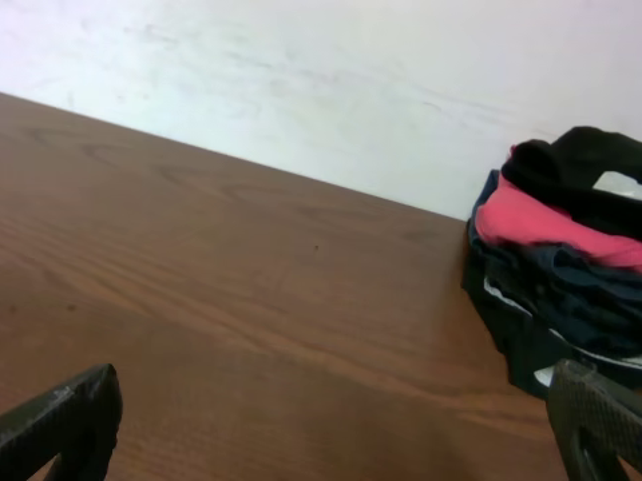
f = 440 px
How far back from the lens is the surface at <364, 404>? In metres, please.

Approx. 0.306 metres

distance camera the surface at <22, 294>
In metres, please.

Approx. 0.336 metres

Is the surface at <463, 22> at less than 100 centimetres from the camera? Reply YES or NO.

YES

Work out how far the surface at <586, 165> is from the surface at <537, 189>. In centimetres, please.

Approx. 5.1 centimetres

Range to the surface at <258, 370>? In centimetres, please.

Approx. 31.4 centimetres

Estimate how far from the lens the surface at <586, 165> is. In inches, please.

Approx. 15.3 inches

